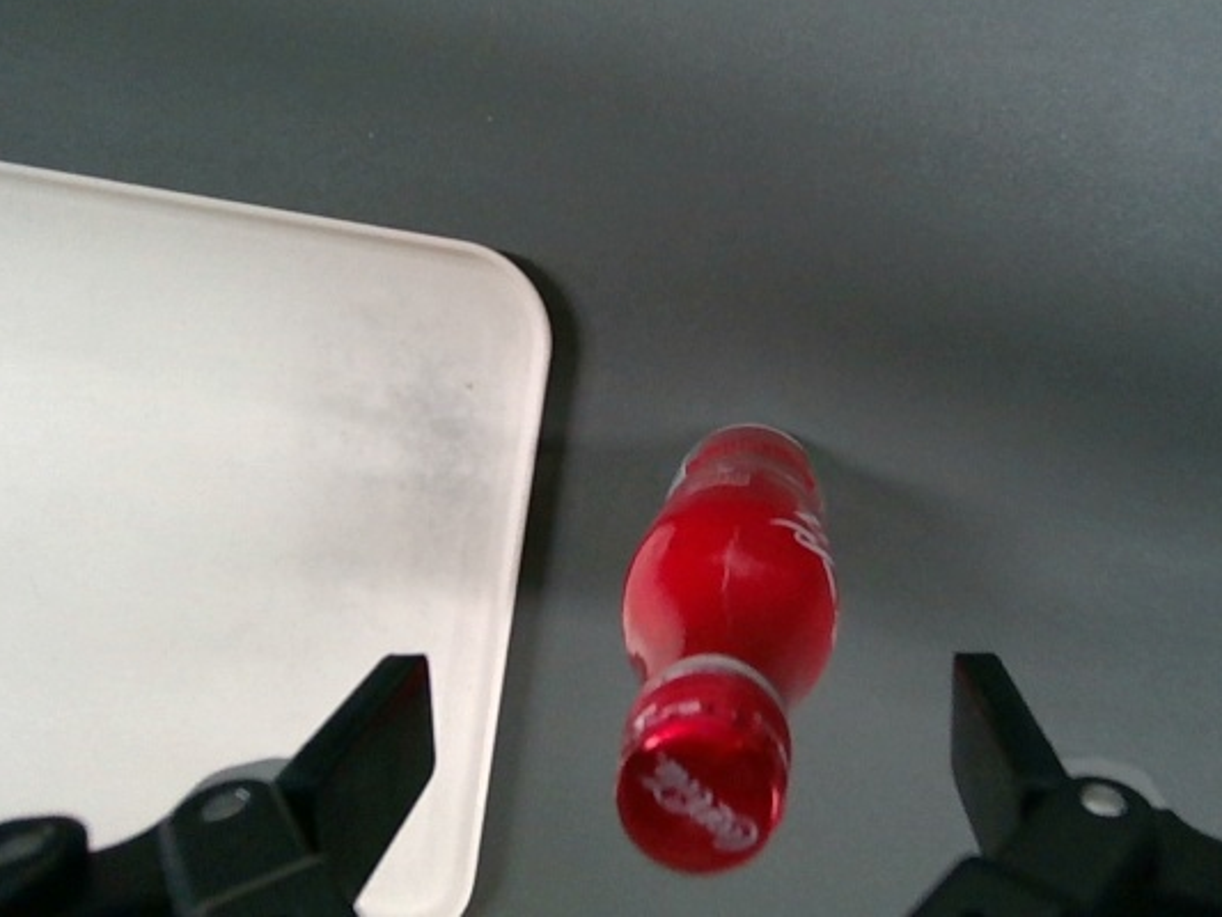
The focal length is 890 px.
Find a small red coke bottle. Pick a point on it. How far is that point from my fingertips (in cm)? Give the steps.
Where the fingertips would meet: at (682, 671), depth ≈ 15.5 cm
Small red coke bottle: at (730, 585), depth ≈ 18.1 cm
Forward = object depth - fingertip depth = 18.1 - 15.5 = 2.6 cm
Right of the fingertips ≈ 0.8 cm
Down from the fingertips ≈ -0.9 cm
Straight-line distance = √(forward² + right² + down²) = √(2.6² + 0.8² + (-0.9)²) = 2.9 cm
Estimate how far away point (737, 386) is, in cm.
31.2
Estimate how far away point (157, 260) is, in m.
0.312
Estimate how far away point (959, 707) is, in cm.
12.9
